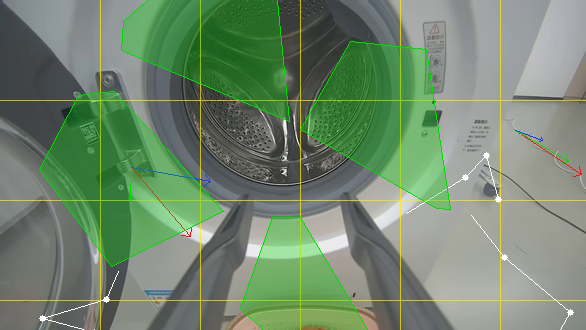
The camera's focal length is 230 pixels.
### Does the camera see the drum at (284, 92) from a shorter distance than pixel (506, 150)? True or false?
True.

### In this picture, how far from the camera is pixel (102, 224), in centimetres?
23.0

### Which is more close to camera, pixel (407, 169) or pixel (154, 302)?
pixel (407, 169)

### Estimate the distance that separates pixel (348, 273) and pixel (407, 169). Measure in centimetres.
21.8

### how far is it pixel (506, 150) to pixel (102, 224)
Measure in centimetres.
176.8

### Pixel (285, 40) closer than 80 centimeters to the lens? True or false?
True.

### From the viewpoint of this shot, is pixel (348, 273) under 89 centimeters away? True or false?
True.

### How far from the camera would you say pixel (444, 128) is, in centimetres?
28.7

